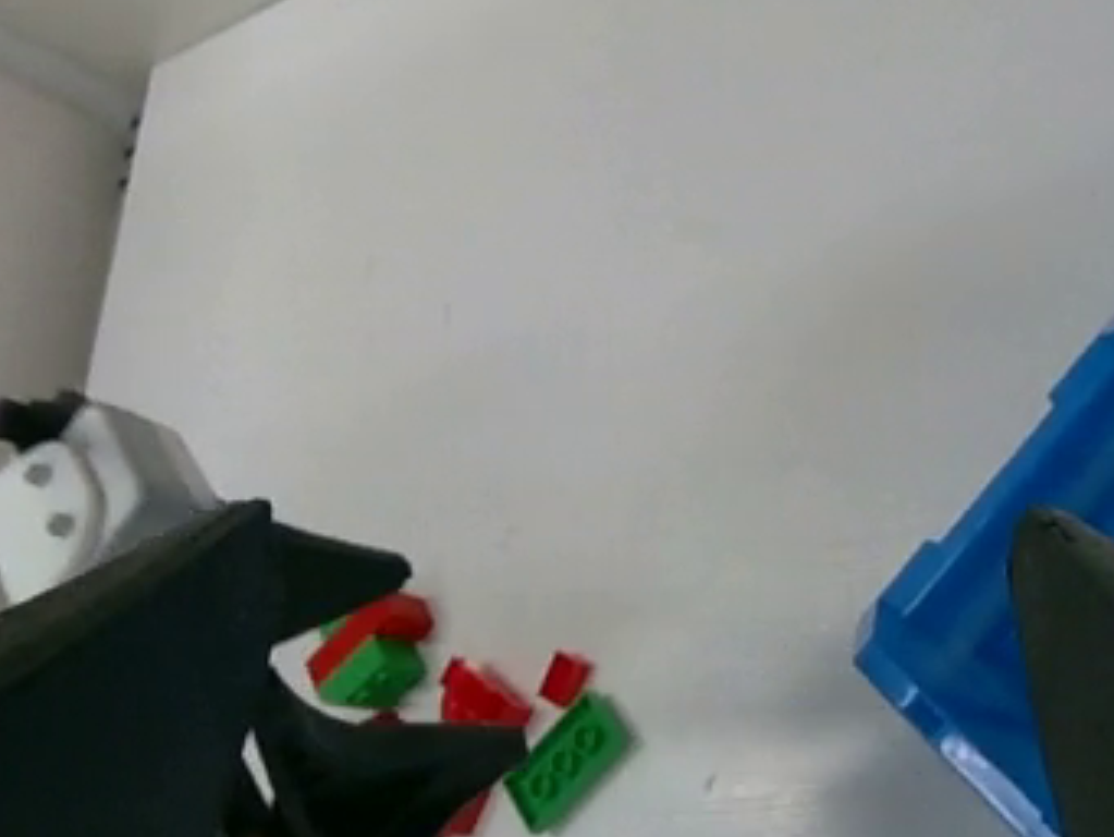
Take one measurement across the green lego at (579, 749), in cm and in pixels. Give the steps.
True span ~ 6.8 cm
Edge pixels: (520, 815), (615, 711)
Apparent span = sqrt((615 - 520)**2 + (815 - 711)**2) = 141 px
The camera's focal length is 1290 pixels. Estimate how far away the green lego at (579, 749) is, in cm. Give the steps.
Distance from the camera = focal length * true span / apparent span = 1290 * 6.8 / 141 = 62.2 cm
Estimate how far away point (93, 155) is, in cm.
106.7
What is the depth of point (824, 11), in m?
0.665
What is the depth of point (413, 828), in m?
0.385
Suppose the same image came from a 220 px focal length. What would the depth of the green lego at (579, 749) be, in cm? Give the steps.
Distance from the camera = focal length * true span / apparent span = 220 * 6.8 / 141 = 10.6 cm
